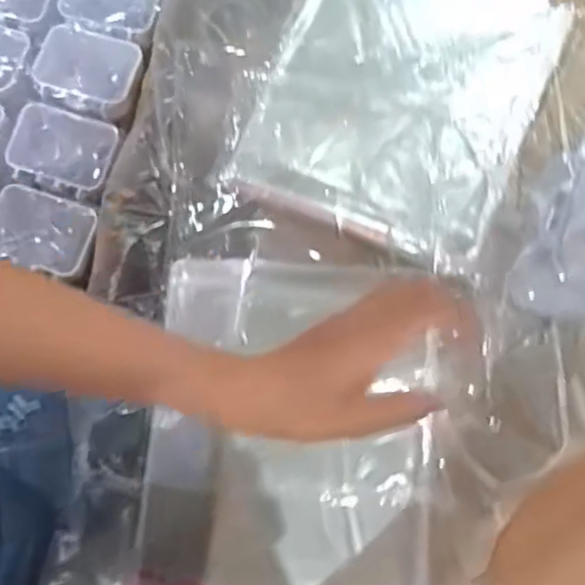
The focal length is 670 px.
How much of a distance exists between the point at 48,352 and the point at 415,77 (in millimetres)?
355

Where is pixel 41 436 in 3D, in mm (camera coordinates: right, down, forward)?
(-199, 115, 527)

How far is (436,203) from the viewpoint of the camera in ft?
1.680

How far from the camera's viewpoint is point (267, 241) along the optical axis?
1.691 feet

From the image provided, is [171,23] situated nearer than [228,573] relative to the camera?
No

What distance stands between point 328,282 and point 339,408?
16.2 centimetres

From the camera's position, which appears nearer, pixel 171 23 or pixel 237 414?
pixel 237 414

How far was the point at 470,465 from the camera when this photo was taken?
470mm

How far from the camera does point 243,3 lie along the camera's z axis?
0.538 m

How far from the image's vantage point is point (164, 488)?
0.490 m

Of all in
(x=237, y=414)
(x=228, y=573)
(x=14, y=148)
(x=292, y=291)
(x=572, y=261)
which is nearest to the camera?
(x=237, y=414)

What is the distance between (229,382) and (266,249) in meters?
0.176

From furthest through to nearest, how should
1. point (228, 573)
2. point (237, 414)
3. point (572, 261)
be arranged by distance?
point (228, 573) → point (572, 261) → point (237, 414)

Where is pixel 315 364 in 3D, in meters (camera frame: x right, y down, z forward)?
(0.012, 0.038, 0.359)

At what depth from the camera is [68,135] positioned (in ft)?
1.939

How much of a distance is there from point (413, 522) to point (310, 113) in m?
0.315

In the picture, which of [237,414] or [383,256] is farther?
[383,256]

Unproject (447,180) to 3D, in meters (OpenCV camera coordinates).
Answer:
(0.117, -0.085, 0.517)

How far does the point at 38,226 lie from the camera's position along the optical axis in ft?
1.881

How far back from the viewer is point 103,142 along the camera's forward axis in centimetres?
58.8

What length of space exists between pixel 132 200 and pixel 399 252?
219 millimetres

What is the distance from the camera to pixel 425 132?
0.523 meters

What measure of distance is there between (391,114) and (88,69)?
0.958 feet
